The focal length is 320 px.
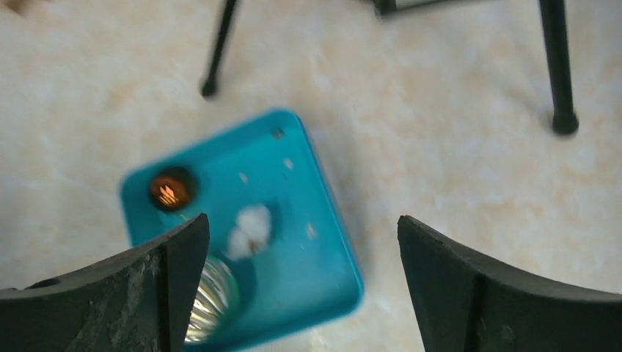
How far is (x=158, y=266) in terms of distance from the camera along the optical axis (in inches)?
3.82

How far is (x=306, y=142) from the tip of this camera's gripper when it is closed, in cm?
13.8

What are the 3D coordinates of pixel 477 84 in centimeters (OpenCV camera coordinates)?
(16.4, -9.2, 31.1)

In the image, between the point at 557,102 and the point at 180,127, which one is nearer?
the point at 557,102

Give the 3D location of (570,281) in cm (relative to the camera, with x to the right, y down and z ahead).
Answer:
(22.2, 8.8, 26.9)

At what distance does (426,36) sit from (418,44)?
12mm

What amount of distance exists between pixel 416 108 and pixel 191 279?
269mm

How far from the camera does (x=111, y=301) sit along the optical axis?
74 mm

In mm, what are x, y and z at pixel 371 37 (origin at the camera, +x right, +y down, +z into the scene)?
(65, -152, 339)

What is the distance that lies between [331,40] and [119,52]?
26.9cm

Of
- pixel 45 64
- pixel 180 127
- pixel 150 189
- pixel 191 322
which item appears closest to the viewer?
pixel 191 322

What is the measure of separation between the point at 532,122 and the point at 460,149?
70mm

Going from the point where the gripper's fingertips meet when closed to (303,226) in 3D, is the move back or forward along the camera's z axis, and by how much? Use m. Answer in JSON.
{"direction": "forward", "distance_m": 0.166}

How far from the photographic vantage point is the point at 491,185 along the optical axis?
29.3 cm

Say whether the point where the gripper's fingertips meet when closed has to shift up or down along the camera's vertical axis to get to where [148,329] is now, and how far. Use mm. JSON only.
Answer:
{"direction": "down", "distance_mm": 24}

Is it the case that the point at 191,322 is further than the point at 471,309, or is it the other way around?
the point at 191,322

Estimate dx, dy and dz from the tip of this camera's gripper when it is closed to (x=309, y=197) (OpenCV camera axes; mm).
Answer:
(3, -1, 170)

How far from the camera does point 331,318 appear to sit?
27.1 centimetres

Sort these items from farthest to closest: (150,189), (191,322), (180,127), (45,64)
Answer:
(45,64) → (180,127) → (150,189) → (191,322)

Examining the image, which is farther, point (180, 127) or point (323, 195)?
point (180, 127)

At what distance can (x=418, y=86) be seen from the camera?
0.32 meters

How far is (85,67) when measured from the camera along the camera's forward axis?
401mm

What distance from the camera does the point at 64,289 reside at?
2.57 inches

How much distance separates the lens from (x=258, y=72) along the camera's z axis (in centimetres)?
35.5

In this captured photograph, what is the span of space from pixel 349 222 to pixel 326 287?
6.6 centimetres

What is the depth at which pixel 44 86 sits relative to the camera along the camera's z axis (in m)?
0.41

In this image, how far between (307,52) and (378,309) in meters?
0.28
